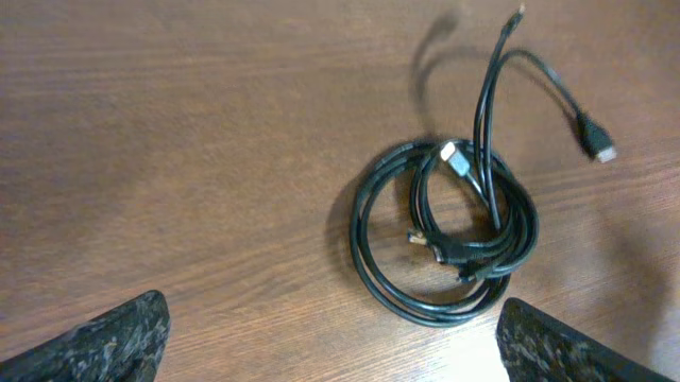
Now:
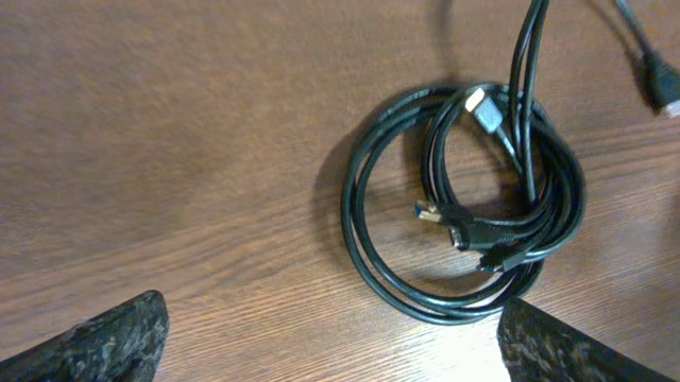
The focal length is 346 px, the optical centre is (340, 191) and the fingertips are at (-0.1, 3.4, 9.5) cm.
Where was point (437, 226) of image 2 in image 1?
[424, 249]
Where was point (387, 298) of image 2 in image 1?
[389, 306]
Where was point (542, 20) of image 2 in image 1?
[493, 91]
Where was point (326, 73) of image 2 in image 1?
[334, 134]
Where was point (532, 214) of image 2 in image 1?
[498, 239]
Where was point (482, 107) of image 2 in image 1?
[454, 157]
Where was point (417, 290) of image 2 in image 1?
[412, 297]
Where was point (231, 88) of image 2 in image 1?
[262, 146]
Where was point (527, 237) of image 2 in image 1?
[494, 256]
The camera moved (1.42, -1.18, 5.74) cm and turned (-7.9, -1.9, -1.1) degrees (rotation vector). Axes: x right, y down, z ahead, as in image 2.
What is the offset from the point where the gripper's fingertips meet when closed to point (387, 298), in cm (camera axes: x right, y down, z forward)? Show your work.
In image 1: (389, 306)
Lens distortion: small
Without the rotation = (389, 306) rotated by (7.9, 1.9, 1.1) degrees = (397, 256)
Disparity in y = 256 - 298 = -42 px
Pixels from centre = 256 - 191 = 65 px
Depth = (focal length * move down - pixels from centre * move ahead) / disparity = (346 * (-1.18) - 65 * 5.74) / (-42) = (-408.28 - 373.1) / (-42) = -781.38 / (-42) = 18.6 cm
Right of the camera = (x - centre x) * depth / focal length = (387 - 340) * 18.6 / 346 = 2.5 cm
Down from the camera = (y - centre y) * depth / focal length = (298 - 191) * 18.6 / 346 = 5.8 cm
Offset = (right, down, depth) - fingertips = (2.5, 5.8, 18.6) - (-0.1, 3.4, 9.5) = (2.6, 2.4, 9.1) cm
Between the fingers? no
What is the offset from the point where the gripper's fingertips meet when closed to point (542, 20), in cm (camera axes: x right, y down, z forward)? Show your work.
In image 1: (493, 91)
Lens distortion: small, but the shift is too small to rely on once the turn is undone
Estimated depth ≈ 20.0 cm
Right of the camera ≈ 11.8 cm
Down from the camera ≈ -10.0 cm
Offset = (right, down, depth) - fingertips = (11.8, -10.0, 20.0) - (-0.1, 3.4, 9.5) = (11.9, -13.4, 10.5) cm
Between the fingers? no
